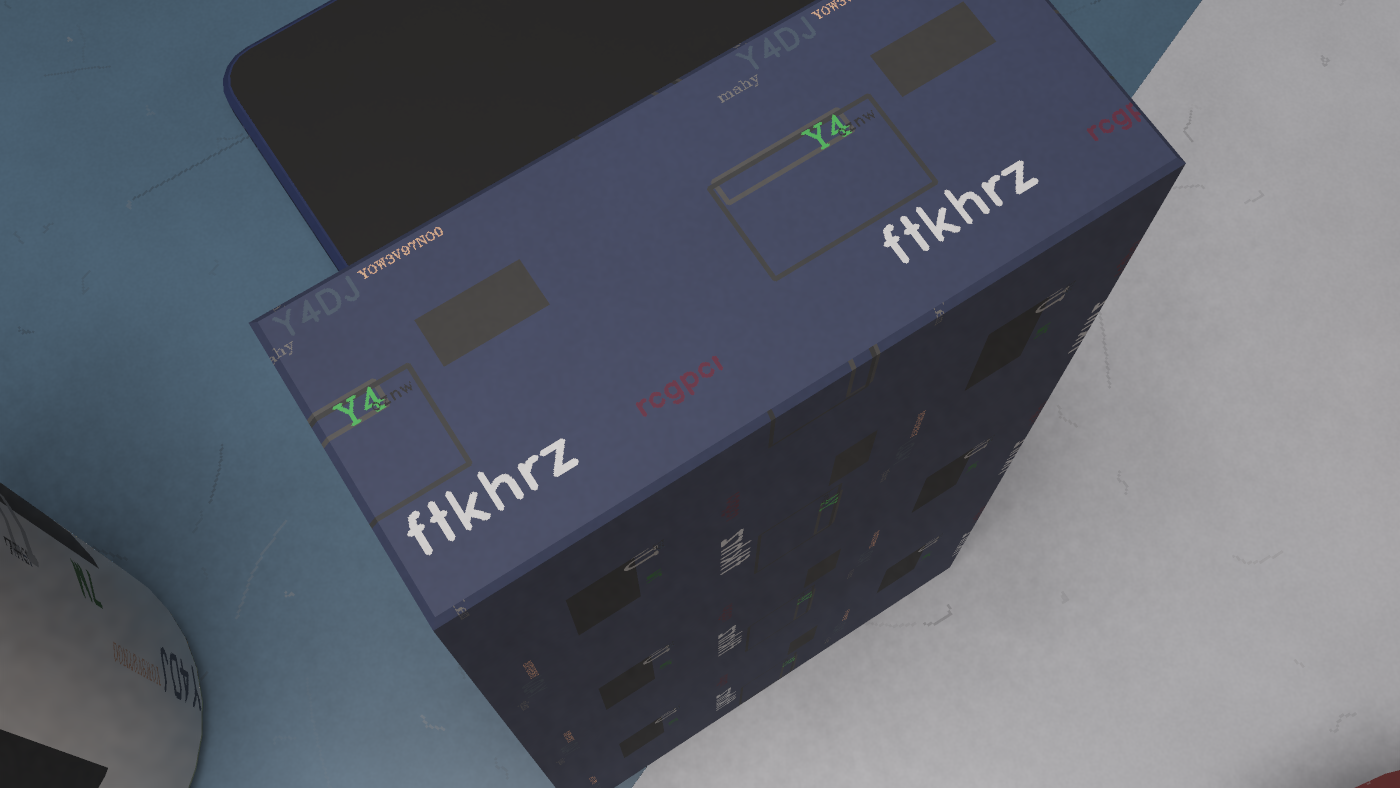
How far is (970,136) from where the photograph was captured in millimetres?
165

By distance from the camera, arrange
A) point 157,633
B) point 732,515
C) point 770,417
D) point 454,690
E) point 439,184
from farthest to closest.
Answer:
point 439,184 > point 454,690 > point 157,633 > point 732,515 > point 770,417

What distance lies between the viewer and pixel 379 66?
1.169 feet

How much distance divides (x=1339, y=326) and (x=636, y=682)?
191 millimetres

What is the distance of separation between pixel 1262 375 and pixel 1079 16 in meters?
0.092

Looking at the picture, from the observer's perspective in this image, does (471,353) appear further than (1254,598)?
No

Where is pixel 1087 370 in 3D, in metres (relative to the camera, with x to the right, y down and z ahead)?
(0.081, -0.005, 0.341)

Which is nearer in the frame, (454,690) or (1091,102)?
(1091,102)

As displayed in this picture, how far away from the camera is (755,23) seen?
0.360m

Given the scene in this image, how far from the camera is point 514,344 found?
15.8 cm

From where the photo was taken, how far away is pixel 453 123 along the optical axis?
1.153 feet

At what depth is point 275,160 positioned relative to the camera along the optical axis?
34.9 centimetres

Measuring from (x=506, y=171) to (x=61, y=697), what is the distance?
0.488 feet

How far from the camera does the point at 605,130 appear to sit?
0.543 feet

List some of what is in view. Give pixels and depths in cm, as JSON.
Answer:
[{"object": "box", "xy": [727, 359], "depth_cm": 15.7}]

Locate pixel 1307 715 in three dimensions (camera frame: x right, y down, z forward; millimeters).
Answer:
(118, 62, 317)

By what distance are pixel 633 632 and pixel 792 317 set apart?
0.193ft

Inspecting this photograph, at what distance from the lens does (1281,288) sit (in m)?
0.347
